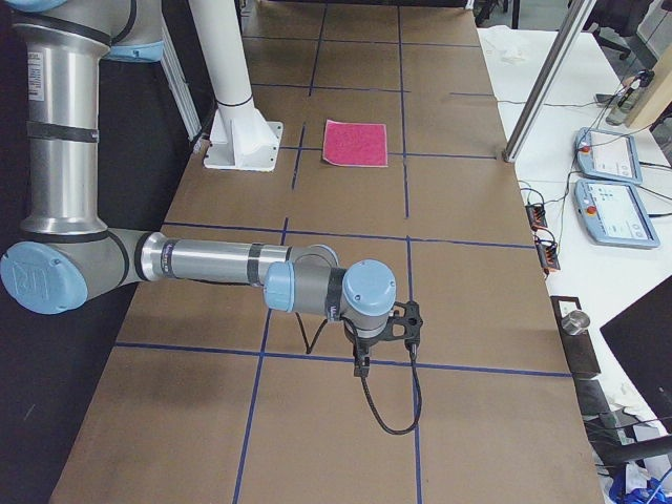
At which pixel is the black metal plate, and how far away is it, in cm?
(580, 352), 106.3 cm
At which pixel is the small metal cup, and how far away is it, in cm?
(573, 322), 108.0 cm
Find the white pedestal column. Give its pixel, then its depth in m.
(219, 36), 1.084 m
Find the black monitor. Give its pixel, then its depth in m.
(638, 340), 0.894 m
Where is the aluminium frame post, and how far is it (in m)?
(574, 18), 1.025 m
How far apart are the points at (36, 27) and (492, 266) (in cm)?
115.5
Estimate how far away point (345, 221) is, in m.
1.279
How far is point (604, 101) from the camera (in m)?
1.782
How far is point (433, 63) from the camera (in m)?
1.824
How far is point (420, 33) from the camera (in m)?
1.988
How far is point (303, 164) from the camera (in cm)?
143.4
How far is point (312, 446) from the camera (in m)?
0.897
